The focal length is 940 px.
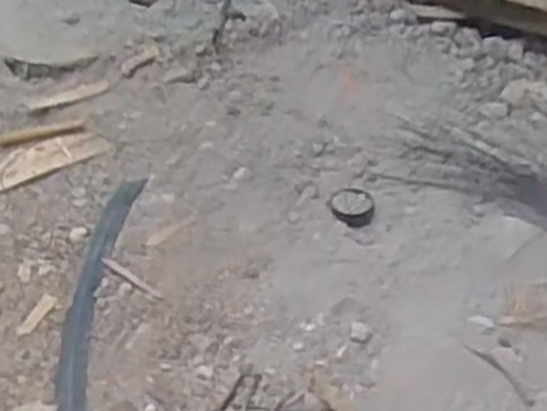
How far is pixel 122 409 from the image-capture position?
2.150 feet

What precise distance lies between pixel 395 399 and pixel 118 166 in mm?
373

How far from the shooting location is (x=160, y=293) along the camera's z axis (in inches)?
29.58

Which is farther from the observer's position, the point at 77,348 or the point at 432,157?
the point at 432,157

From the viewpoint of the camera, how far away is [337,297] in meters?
0.744

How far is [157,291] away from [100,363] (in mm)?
90

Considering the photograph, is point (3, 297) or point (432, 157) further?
point (432, 157)

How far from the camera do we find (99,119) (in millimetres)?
941

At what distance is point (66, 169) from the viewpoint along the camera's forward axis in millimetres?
893

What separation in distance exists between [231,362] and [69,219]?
0.757ft

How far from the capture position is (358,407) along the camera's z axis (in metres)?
0.656

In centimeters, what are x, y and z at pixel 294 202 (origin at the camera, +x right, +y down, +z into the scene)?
(1.9, -0.2, 84.3)

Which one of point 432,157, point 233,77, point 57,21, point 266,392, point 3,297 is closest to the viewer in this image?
point 266,392

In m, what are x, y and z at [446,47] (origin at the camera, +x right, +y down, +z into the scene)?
(0.188, -0.172, 1.070)

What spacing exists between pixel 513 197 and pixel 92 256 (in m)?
0.360

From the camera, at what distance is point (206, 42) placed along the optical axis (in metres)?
1.050

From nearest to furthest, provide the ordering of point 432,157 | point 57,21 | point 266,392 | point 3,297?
point 266,392, point 3,297, point 432,157, point 57,21

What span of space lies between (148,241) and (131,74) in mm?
274

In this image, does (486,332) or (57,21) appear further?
(57,21)

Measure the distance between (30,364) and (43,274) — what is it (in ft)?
0.349

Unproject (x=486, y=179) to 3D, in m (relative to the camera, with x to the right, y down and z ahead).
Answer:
(0.183, -0.021, 0.836)

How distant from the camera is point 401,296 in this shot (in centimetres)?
74.3

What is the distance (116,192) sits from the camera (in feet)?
2.816
